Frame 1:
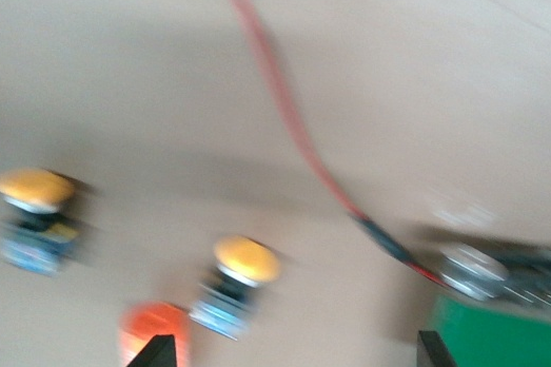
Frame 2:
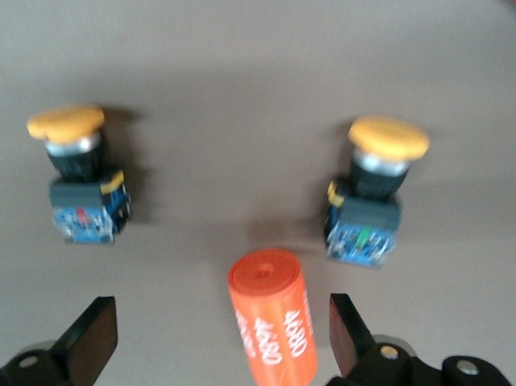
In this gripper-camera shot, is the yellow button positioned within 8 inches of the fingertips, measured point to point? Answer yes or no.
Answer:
Yes
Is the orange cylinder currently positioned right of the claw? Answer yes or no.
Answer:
Yes
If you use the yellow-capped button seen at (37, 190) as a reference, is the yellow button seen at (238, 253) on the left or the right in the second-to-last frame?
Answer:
Right
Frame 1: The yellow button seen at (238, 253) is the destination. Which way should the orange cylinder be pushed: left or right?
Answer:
Right
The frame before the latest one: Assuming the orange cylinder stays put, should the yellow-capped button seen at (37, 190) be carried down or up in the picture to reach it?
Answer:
Down
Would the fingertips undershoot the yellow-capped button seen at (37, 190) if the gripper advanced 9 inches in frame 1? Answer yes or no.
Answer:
No
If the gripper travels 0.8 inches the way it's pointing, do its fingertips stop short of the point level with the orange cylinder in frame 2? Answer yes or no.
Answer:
Yes
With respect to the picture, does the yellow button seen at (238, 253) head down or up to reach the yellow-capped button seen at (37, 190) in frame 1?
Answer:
Up
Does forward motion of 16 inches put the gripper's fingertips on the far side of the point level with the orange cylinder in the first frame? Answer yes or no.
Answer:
Yes
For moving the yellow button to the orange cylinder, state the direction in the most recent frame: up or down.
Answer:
Down
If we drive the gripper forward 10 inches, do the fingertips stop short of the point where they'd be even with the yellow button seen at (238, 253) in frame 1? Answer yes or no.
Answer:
No
